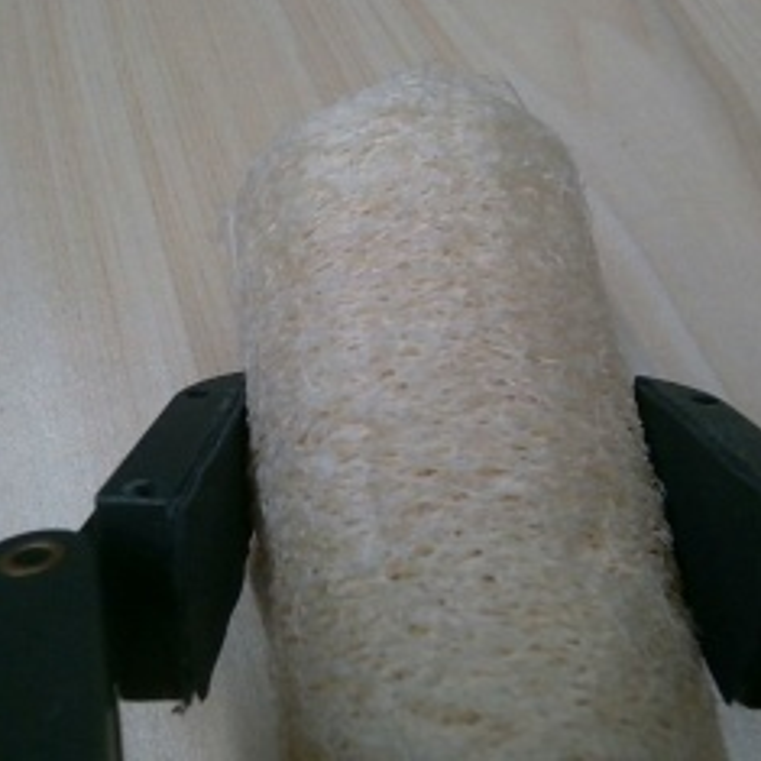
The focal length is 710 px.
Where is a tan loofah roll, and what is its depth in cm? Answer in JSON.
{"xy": [480, 633], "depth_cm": 6.2}
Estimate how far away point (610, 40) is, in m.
0.153
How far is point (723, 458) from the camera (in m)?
0.071
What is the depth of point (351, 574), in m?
0.067
